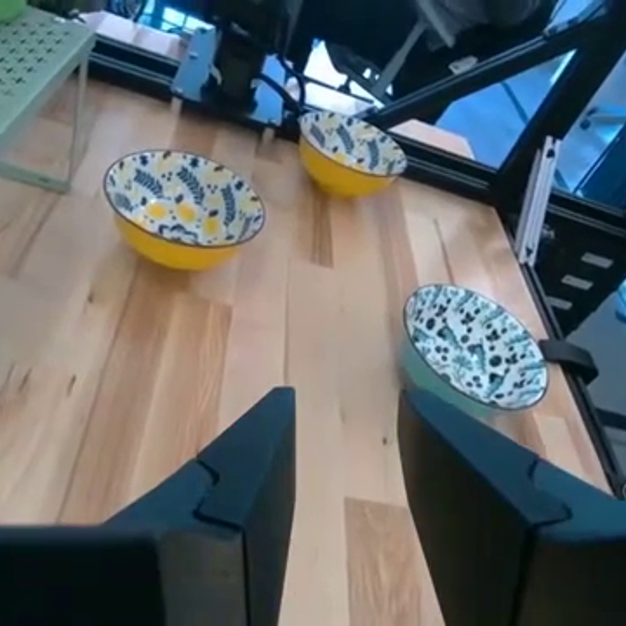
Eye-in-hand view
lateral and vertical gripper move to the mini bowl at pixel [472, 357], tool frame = Right: 13.3 cm; down: 13.6 cm
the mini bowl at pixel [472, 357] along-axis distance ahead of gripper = 33.7 cm
